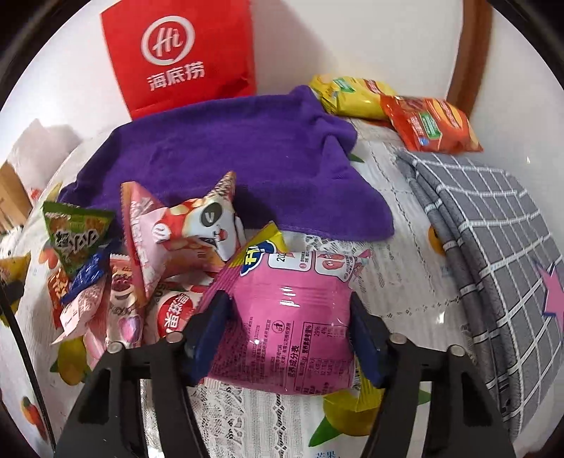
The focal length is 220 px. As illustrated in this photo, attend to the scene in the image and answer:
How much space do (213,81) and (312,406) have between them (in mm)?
381

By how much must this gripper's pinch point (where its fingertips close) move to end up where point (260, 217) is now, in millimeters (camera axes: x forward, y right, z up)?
(29, -20, 53)

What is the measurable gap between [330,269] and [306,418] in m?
0.091

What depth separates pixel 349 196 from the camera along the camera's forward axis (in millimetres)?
148

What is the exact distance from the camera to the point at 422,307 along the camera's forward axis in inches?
5.19

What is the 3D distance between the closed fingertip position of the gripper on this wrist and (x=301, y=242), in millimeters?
48

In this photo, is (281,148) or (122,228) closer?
(122,228)

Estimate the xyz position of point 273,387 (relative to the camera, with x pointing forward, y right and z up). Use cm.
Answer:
(8.3, -0.6, -6.8)

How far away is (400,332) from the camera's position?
0.404ft

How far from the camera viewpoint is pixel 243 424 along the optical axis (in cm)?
9.1

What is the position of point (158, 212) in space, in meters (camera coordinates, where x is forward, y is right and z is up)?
(0.103, -0.070, 0.015)

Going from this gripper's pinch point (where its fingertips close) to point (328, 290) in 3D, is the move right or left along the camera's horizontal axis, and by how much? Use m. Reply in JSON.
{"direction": "right", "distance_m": 0.018}

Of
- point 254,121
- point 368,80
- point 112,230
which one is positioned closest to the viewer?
point 112,230

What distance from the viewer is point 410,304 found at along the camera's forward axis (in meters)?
0.134

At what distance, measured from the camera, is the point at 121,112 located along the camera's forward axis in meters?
0.326

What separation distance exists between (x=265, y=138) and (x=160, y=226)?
0.619 ft

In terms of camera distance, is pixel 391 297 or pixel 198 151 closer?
pixel 391 297

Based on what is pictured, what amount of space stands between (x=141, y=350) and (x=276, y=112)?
30.3 centimetres

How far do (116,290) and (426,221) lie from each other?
0.260 m

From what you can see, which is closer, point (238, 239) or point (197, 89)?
point (238, 239)

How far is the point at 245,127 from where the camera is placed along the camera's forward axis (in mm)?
258

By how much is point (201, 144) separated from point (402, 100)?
288 millimetres

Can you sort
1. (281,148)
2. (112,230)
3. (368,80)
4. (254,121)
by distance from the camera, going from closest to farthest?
(112,230)
(281,148)
(254,121)
(368,80)

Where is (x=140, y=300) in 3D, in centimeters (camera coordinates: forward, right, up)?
(10.9, -9.2, -3.8)

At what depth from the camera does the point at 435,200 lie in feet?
0.544

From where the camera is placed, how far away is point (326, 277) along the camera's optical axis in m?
0.100

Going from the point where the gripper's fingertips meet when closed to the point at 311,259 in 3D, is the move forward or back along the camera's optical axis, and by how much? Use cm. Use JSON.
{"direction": "back", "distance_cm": 2.4}
